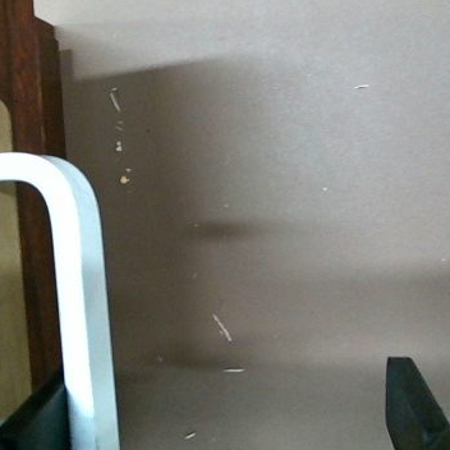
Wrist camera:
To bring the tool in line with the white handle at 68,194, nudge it left.
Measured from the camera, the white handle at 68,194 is 12.9 centimetres away.
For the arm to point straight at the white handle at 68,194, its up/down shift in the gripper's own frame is 6.2 centimetres up.
